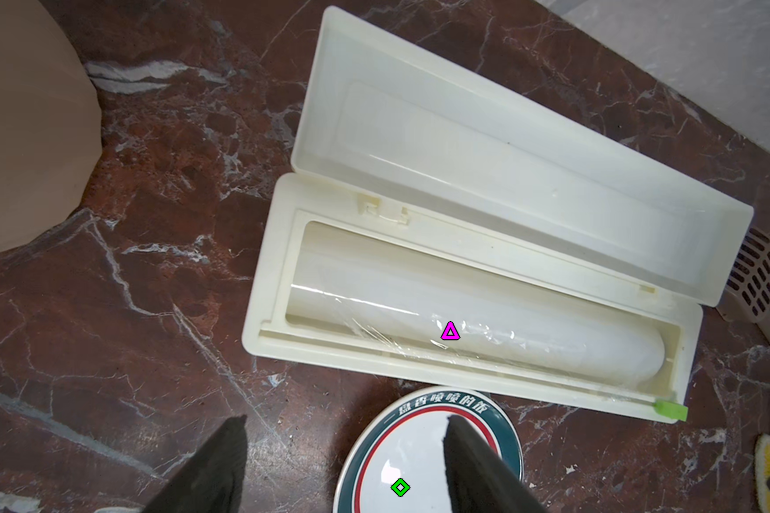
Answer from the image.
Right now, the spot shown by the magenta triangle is 11.0 centimetres from the gripper tips.
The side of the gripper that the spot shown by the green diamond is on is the right.
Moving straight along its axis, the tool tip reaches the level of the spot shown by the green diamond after 8.9 centimetres.
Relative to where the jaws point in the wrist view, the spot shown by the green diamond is 19.7 centimetres down.
